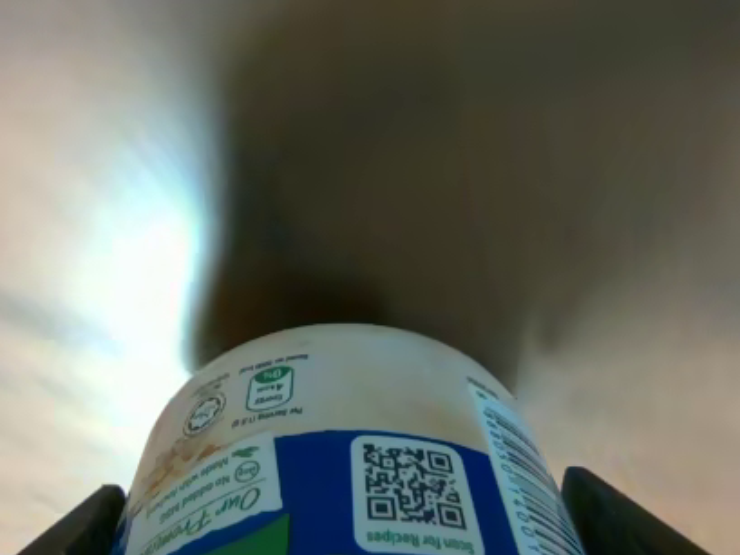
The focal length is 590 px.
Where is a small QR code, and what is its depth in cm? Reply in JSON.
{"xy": [409, 474], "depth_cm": 6.6}
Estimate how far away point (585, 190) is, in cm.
9.5
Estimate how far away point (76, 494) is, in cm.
12.7
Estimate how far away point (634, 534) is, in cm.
7.1
